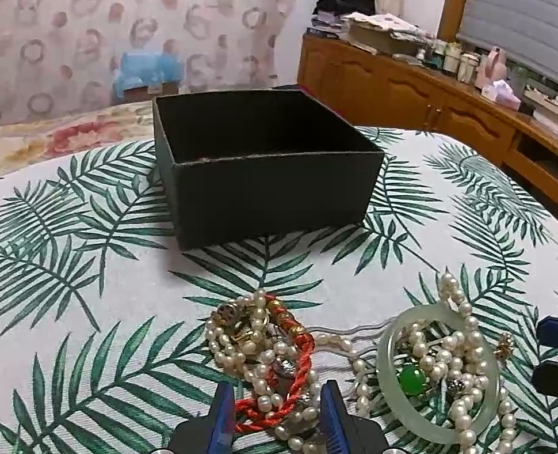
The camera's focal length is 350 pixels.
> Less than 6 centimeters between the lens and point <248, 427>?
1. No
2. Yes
1. No
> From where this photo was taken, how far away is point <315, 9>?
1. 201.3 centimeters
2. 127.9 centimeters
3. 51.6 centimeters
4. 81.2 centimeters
1. 201.3 centimeters
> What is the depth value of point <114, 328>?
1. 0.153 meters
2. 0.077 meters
1. 0.153 meters
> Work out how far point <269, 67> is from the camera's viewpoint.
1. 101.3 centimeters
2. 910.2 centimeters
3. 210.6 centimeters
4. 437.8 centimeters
3. 210.6 centimeters
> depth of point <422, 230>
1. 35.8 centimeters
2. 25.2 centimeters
2. 25.2 centimeters
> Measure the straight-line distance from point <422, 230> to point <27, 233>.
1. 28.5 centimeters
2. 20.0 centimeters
1. 28.5 centimeters
